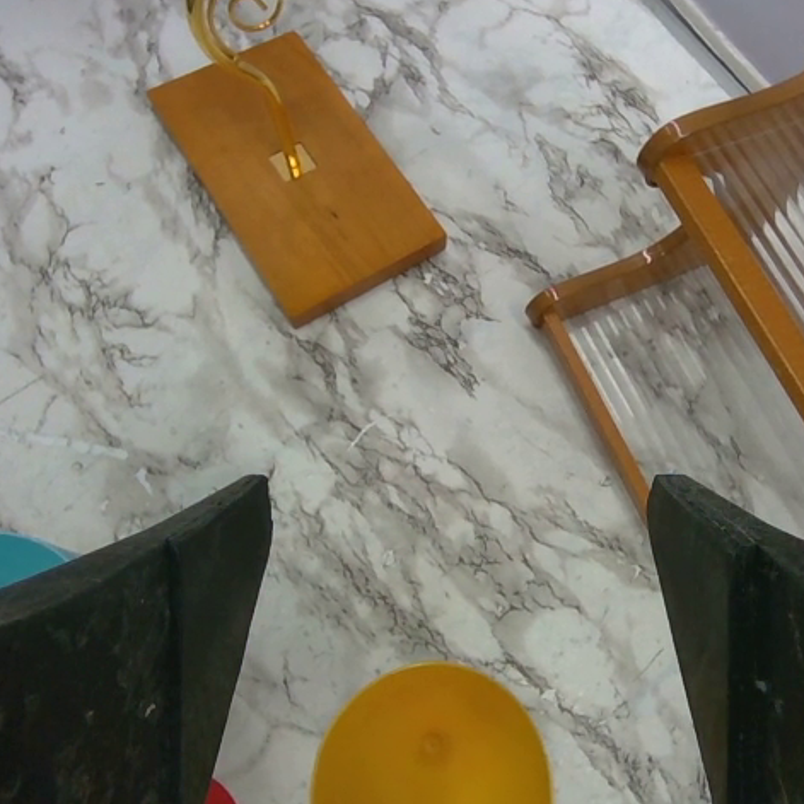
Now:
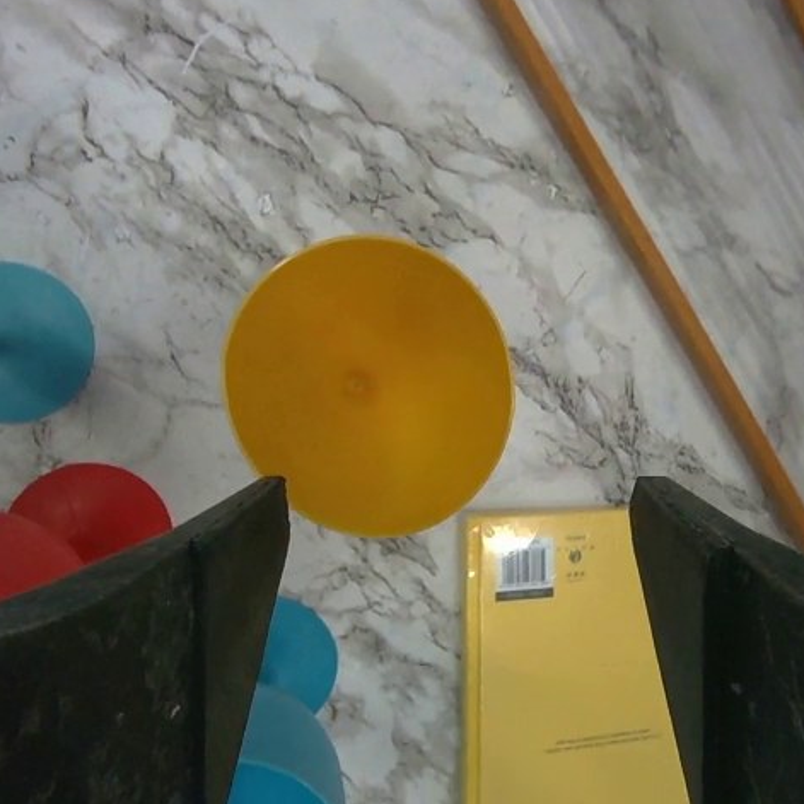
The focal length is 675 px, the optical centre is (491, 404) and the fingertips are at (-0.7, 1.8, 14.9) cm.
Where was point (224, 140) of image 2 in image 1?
[367, 504]
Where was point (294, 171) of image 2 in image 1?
[417, 533]
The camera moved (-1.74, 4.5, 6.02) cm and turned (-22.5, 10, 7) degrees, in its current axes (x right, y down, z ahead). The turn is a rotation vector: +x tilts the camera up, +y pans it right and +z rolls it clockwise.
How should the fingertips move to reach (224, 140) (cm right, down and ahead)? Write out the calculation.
Match in image 1: (367, 504)
Lens distortion: small
Without the rotation = (367, 504) rotated by (22.5, -10, -7) degrees = (233, 256)
Disparity in y = 256 - 140 = 116 px
Pixels from centre = 256 - 404 = -148 px
Depth = (focal length × move down - pixels from centre × move ahead) / disparity = (675 × 4.5 - (-148) × 6.02) / 116 = (3037.5 - (-890.96)) / 116 = 3928.46 / 116 = 33.9 cm
Right of the camera ≈ -13.6 cm
Down from the camera ≈ -13.4 cm
Offset = (right, down, depth) - fingertips = (-13.6, -13.4, 33.9) - (-0.7, 1.8, 14.9) = (-12.9, -15.2, 19.0) cm
Between the fingers? no
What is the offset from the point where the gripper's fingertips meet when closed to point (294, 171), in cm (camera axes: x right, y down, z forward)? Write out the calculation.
Match in image 1: (417, 533)
Lens distortion: small
Without the rotation = (417, 533) rotated by (22.5, -10, -7) degrees = (293, 280)
Disparity in y = 280 - 171 = 109 px
Pixels from centre = 280 - 404 = -124 px
Depth = (focal length × move down - pixels from centre × move ahead) / disparity = (675 × 4.5 - (-124) × 6.02) / 109 = (3037.5 - (-746.48)) / 109 = 3783.98 / 109 = 34.7 cm
Right of the camera = (x - centre x) × depth / focal length = (294 - 491) × 34.7 / 675 = -10.1 cm
Down from the camera = (y - centre y) × depth / focal length = (171 - 404) × 34.7 / 675 = -12.0 cm
Offset = (right, down, depth) - fingertips = (-10.1, -12.0, 34.7) - (-0.7, 1.8, 14.9) = (-9.4, -13.8, 19.8) cm
Between the fingers? no
